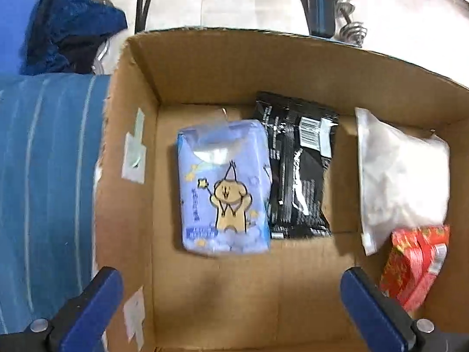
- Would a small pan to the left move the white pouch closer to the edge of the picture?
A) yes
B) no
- A)
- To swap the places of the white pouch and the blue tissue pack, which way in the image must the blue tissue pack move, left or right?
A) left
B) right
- B)
